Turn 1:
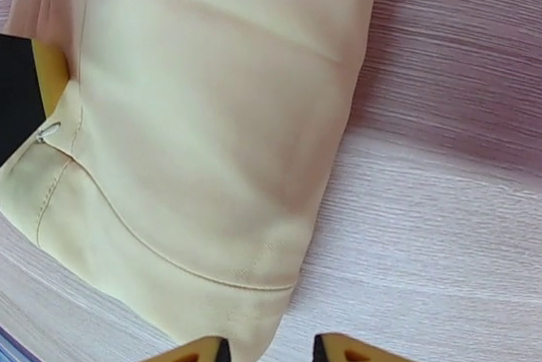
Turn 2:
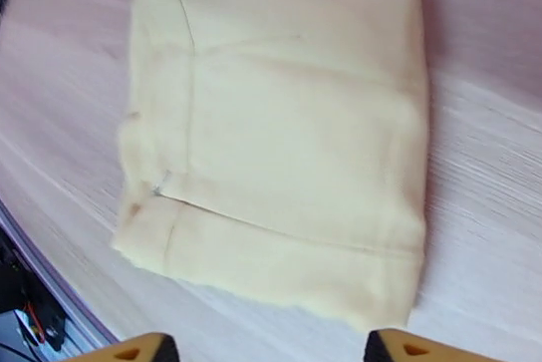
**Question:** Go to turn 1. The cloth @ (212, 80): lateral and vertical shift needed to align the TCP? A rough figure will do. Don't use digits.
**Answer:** two centimetres to the left, then four centimetres up

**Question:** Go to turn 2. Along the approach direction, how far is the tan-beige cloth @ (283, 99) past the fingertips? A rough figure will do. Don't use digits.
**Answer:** fifteen centimetres

